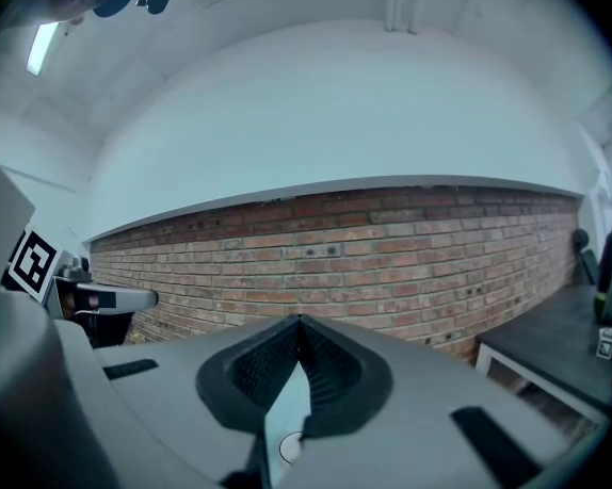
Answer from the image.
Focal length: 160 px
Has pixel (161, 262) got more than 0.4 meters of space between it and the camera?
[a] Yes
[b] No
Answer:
a
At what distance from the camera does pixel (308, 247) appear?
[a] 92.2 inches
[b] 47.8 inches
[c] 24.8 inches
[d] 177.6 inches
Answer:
c
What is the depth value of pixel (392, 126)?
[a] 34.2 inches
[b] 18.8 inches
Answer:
b
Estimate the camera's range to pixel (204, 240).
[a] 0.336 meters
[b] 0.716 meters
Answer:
b
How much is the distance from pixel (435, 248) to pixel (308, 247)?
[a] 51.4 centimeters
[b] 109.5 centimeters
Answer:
a
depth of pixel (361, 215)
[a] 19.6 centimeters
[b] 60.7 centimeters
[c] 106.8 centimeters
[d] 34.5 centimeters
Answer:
b
